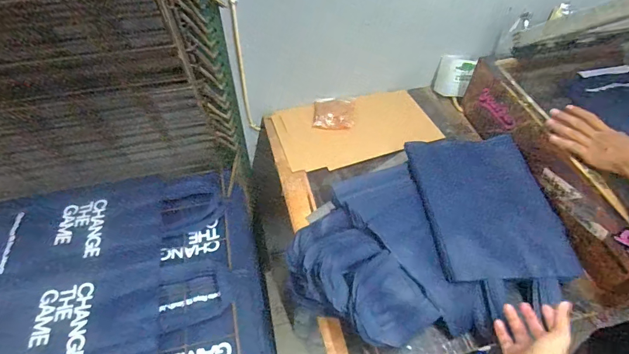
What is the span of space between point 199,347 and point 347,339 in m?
0.260

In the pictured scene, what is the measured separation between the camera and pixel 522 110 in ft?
2.731

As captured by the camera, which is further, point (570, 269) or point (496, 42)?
point (496, 42)

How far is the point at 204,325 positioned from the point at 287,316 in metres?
0.680

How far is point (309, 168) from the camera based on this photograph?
0.905 metres

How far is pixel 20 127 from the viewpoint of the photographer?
71.0 cm

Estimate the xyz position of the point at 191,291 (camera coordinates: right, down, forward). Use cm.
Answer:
(-23.6, 22.0, 71.8)

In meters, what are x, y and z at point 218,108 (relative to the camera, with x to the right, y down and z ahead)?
(-0.204, -0.145, 0.797)

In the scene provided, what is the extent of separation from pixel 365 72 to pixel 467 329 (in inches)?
32.35

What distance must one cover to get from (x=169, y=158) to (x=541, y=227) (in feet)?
2.610

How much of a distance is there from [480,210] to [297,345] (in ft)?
2.816

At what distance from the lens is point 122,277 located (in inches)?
29.01

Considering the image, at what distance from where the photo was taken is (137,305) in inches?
27.54

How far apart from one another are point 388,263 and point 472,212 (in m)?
0.207

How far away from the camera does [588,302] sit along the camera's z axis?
0.679m

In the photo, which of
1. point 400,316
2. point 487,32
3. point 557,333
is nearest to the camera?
point 557,333

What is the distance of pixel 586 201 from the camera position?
0.701 meters

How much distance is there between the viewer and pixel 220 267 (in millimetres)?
752

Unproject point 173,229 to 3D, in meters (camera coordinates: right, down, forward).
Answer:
(-0.308, 0.114, 0.816)

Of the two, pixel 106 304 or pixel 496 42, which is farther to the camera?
pixel 496 42

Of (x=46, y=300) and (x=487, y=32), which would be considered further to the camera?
(x=487, y=32)

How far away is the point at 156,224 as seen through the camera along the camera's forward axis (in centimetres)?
82.0

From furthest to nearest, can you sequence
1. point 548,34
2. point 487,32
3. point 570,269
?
point 487,32
point 548,34
point 570,269
